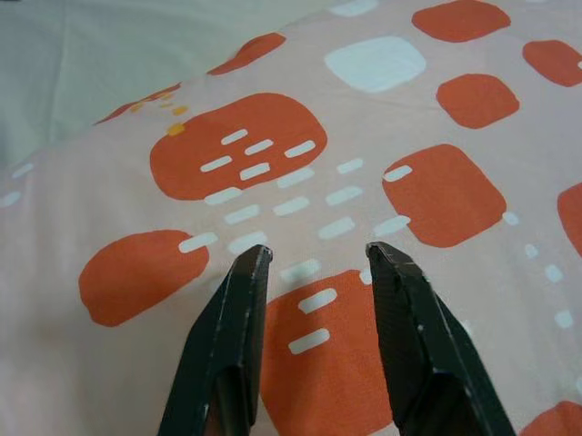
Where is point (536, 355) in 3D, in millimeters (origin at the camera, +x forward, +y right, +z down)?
(158, 104, 60)

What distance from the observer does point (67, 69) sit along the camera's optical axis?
417 millimetres

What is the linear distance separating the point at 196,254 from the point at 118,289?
3.6 centimetres

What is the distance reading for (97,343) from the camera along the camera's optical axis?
0.149 metres

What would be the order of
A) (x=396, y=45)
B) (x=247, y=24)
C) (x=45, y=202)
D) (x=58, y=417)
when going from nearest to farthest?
(x=58, y=417) < (x=45, y=202) < (x=396, y=45) < (x=247, y=24)

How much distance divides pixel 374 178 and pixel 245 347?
0.126 m

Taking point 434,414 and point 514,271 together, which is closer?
point 434,414

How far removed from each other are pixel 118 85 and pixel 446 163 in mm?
371

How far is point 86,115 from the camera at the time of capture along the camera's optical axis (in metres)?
0.383

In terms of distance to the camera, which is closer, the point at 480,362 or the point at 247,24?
the point at 480,362

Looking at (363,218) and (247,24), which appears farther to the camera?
(247,24)

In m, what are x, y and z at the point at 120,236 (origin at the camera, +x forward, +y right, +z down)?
(0.167, -0.082, 0.008)

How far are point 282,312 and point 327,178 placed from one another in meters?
0.067

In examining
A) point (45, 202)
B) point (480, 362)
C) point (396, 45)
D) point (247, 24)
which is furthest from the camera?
point (247, 24)

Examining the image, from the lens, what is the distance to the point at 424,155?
18.4 centimetres

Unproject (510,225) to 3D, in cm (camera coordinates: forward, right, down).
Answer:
(17.2, 10.1, 0.3)

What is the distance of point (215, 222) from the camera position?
168 millimetres

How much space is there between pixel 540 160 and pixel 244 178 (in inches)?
6.11

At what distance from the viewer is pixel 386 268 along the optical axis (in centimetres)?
9.4

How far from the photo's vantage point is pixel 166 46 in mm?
429

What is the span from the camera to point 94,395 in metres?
0.143

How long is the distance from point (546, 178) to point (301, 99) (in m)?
0.135

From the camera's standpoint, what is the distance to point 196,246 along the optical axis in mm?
162
